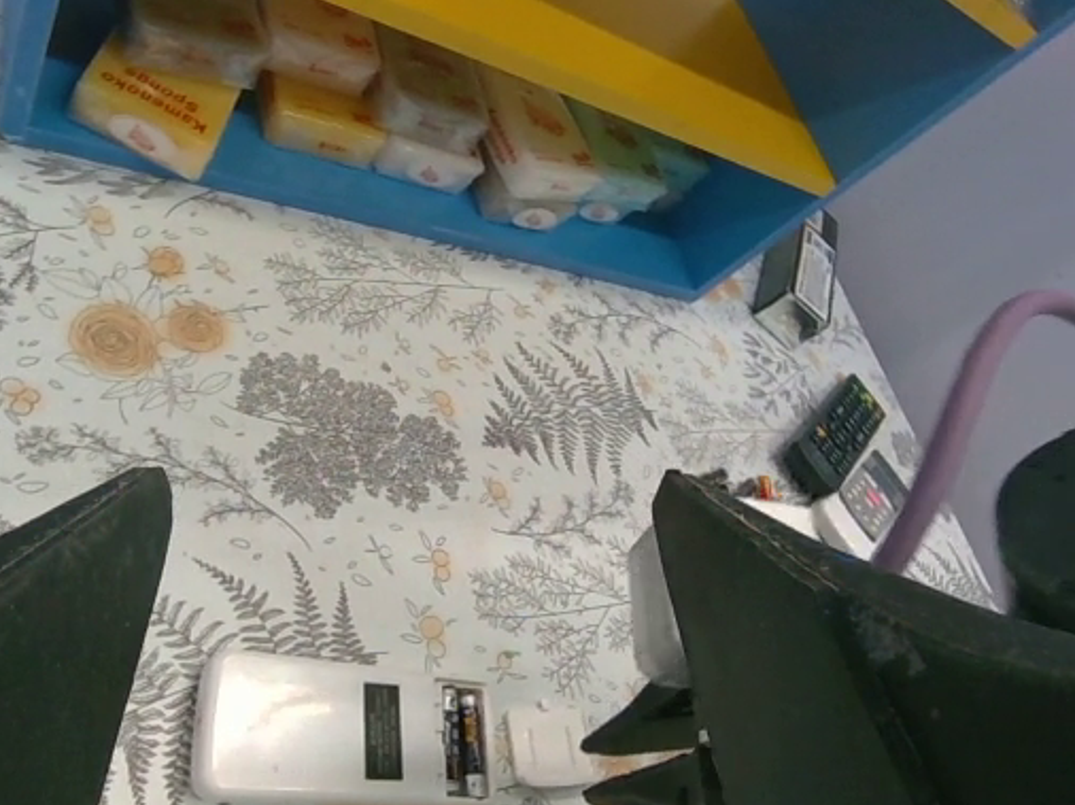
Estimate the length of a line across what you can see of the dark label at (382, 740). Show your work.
Physical size ≈ 3.5 cm
Endpoints: (381, 684), (384, 777)
Apparent size = √((384 − 381)² + (777 − 684)²) = 93 px
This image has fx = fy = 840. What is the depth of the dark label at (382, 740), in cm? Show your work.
Depth = focal length × physical size ÷ apparent size = 840 × 3.5 ÷ 93 = 31.6 cm
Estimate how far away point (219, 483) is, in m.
0.372
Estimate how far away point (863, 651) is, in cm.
8.1
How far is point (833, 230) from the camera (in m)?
0.802
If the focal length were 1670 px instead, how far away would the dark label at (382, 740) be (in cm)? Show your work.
Depth = focal length × physical size ÷ apparent size = 1670 × 3.5 ÷ 93 = 62.8 cm
